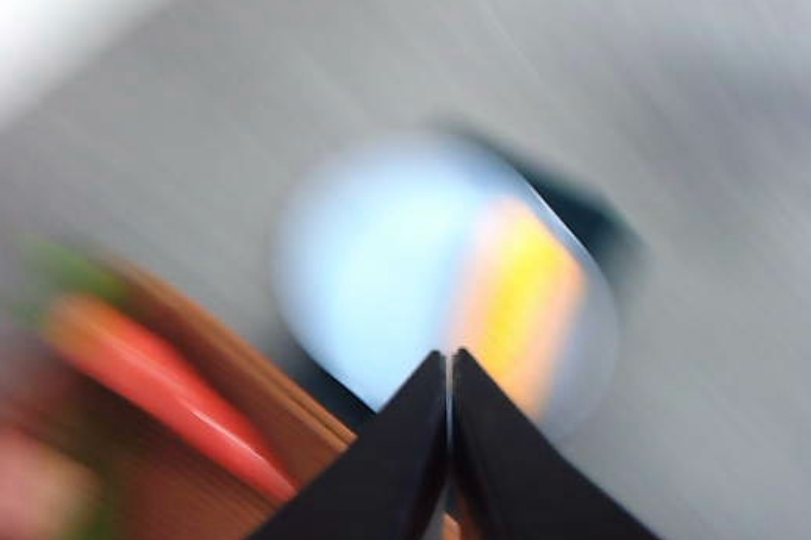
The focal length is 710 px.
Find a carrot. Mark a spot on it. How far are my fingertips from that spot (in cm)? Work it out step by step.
Where the fingertips would meet: pixel (455, 368), depth ≈ 12.3 cm
Carrot: pixel (105, 345), depth ≈ 40.9 cm
Forward = object depth − fingertip depth = 40.9 − 12.3 = 28.6 cm
Right of the fingertips ≈ -19.8 cm
Down from the fingertips ≈ 5.5 cm
Distance = √(forward² + right² + down²) = √(28.6² + (-19.8)² + 5.5²) = 35.2 cm
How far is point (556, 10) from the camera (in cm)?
68.3
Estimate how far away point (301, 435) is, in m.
0.397
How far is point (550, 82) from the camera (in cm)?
63.1
